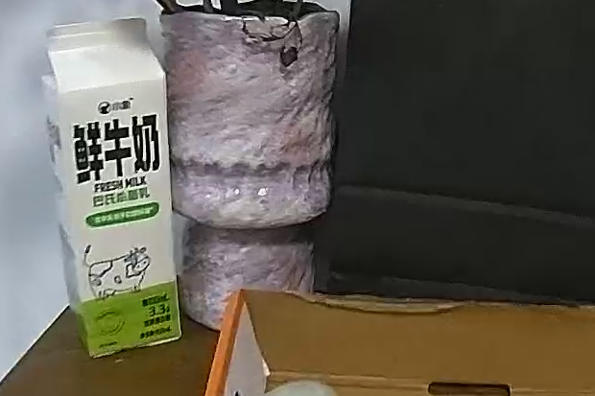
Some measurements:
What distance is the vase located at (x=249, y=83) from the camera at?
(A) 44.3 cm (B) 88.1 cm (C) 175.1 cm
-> (A) 44.3 cm
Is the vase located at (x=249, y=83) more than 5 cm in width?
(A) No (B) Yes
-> (B) Yes
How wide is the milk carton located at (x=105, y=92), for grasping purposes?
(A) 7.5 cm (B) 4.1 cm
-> (A) 7.5 cm
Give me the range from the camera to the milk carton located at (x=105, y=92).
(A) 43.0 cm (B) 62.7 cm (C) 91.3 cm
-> (A) 43.0 cm
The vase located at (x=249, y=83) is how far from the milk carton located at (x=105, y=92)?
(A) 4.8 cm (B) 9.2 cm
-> (B) 9.2 cm
